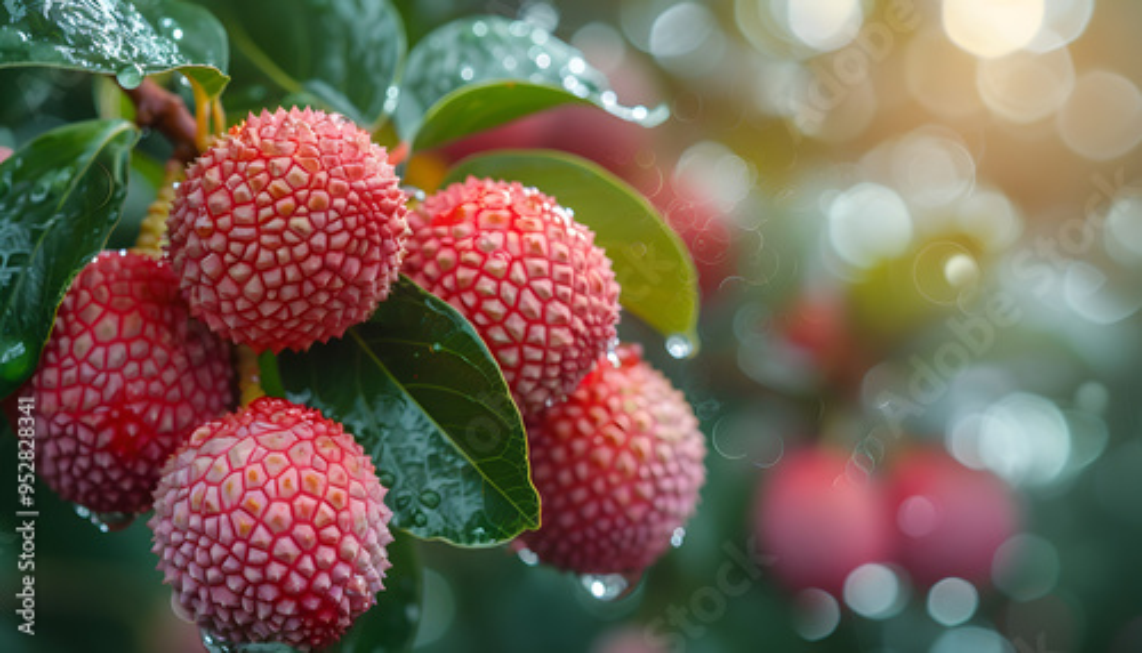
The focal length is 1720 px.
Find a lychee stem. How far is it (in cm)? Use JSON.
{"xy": [158, 213], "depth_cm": 25.6}
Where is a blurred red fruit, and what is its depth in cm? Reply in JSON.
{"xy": [821, 519], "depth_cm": 38.1}
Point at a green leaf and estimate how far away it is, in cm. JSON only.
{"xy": [423, 418], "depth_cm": 24.4}
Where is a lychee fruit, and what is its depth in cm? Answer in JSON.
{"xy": [124, 382], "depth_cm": 24.1}
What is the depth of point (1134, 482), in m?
0.439
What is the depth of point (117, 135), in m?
0.252
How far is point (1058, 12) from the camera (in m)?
0.439
